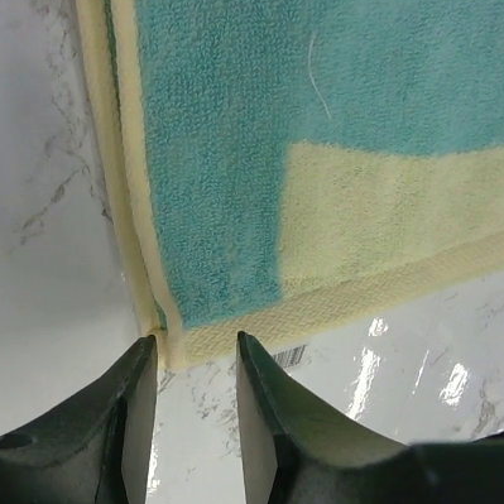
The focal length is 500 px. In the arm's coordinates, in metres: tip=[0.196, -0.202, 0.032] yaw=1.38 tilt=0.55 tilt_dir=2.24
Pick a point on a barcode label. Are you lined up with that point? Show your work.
Barcode label: at (293, 356)
Going straight down, the gripper lands at: (172, 318)
Error right in the image ≈ 0.054 m
Error up in the image ≈ -0.034 m
Image right, in the arm's axes = (cos(yaw), sin(yaw)) = (cos(1.38), sin(1.38)) = (0.190, 0.982)
Image up, in the arm's axes = (-sin(yaw), cos(yaw)) = (-0.982, 0.190)
Move = error right * image right + error up * image up = 0.054 * (0.190, 0.982) + (-0.034) * (-0.982, 0.190) = (0.044, 0.047) m
Target = tip + move = (0.196, -0.202) + (0.044, 0.047) = (0.240, -0.155) m
Distance to move = sqrt(0.044^2 + 0.047^2) = 0.064 m
Lined up (within 0.02 m)? 0.064 >= 0.02, so no
